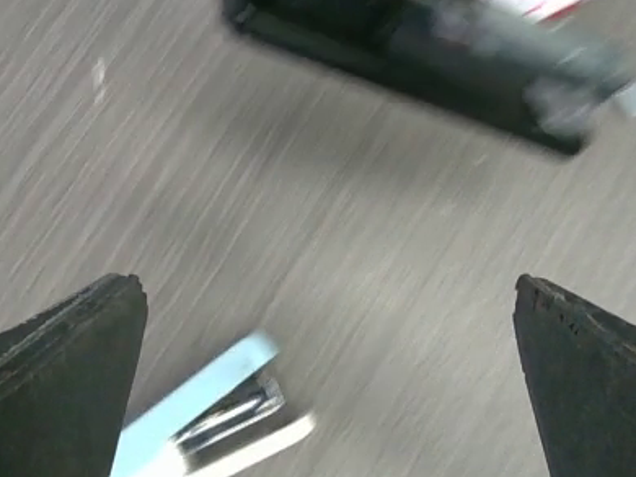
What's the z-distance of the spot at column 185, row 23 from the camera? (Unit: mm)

I'd estimate 352mm.

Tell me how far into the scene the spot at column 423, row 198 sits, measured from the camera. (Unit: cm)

34.0cm, roughly.

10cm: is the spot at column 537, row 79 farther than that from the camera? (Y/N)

Y

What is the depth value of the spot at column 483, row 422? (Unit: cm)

It's about 32.8cm away.

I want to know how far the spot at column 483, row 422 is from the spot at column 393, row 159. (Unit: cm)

About 14.4cm, straight-line.

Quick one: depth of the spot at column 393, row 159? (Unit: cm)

34.2cm.

